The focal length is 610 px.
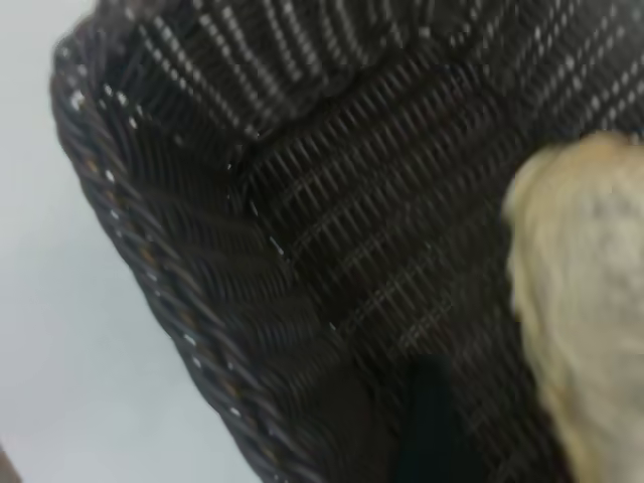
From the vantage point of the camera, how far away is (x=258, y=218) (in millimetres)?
282

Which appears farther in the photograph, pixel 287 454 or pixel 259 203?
pixel 259 203

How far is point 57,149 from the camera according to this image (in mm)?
300

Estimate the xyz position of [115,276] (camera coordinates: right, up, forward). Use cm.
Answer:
(-9.3, -1.4, 28.4)

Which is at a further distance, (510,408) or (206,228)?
(510,408)

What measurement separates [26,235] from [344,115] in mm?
161

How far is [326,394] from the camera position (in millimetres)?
213

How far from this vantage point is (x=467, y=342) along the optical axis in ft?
0.859

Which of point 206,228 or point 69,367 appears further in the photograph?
point 69,367

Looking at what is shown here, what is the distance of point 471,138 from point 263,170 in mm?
99

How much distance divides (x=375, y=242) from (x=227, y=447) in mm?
110

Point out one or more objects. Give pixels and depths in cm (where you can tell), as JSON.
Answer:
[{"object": "long bread", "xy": [584, 302]}, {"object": "basket", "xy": [202, 200], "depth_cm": 23.2}]

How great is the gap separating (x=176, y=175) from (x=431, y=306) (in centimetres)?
12.2

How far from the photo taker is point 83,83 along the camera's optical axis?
0.633 ft

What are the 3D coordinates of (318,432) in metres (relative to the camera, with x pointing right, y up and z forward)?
(0.001, -0.056, 0.185)

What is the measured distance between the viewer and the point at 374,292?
271mm

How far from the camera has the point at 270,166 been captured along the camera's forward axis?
0.289 meters

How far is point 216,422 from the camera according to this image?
0.874 feet
